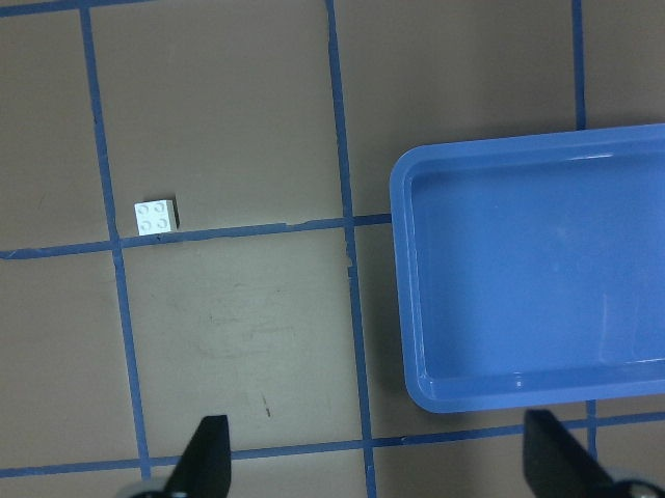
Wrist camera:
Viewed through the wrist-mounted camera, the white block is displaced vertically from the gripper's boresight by 0.055 m up.
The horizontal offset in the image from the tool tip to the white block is 0.191 m to the left.
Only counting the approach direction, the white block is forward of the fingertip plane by 0.322 m.
